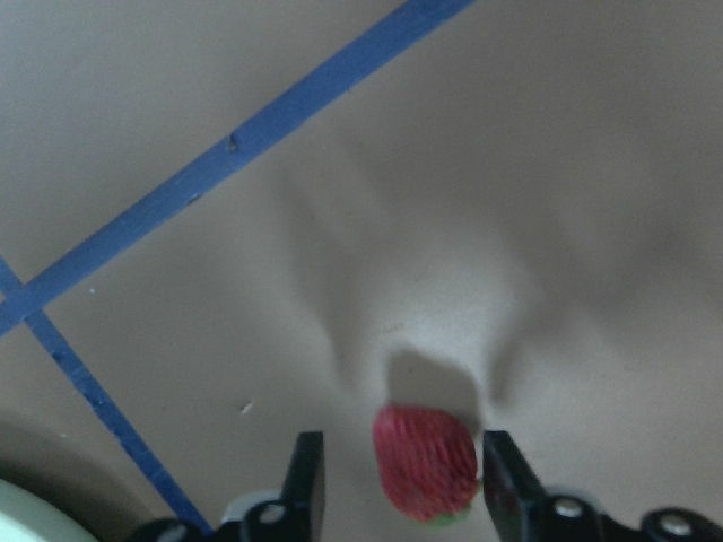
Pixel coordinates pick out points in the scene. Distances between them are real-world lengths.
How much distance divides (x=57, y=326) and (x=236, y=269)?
0.241ft

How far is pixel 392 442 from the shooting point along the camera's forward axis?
16.9 centimetres

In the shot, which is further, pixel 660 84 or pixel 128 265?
pixel 128 265

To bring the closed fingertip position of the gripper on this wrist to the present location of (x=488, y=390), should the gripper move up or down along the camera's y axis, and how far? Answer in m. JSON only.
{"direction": "up", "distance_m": 0.021}

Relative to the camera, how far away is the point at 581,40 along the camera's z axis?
13.4cm

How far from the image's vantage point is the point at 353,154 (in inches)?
5.96

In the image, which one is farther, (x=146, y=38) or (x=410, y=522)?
(x=410, y=522)

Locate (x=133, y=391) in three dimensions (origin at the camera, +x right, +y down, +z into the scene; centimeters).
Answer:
(-8.3, 4.3, 18.9)

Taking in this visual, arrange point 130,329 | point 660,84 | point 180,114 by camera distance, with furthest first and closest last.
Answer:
point 130,329
point 180,114
point 660,84

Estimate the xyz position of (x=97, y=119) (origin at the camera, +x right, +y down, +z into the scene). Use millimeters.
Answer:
(-81, -47, 161)

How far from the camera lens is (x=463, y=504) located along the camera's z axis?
0.536 feet

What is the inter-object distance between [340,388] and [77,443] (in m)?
0.108

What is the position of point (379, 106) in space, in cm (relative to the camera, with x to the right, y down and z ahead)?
(0.4, -4.6, 14.6)

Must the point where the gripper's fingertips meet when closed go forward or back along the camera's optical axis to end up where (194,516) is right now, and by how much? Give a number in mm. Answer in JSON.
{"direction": "forward", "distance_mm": 42}

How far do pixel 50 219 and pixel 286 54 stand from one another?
97 mm

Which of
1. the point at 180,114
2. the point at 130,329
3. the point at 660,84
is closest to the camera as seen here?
the point at 660,84

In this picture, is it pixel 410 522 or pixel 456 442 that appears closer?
pixel 456 442

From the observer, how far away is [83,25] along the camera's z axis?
6.02 inches

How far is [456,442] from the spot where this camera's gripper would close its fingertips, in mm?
18

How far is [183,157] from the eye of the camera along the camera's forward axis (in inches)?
6.30

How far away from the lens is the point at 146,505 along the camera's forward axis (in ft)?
0.669

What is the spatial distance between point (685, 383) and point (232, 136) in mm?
153

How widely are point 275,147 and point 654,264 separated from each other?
11.3cm

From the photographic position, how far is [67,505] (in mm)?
210

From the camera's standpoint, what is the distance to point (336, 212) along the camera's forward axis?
157mm

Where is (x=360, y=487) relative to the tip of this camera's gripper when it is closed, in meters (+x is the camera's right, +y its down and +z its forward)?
(-0.013, 0.018, 0.025)

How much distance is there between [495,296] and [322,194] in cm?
6.0
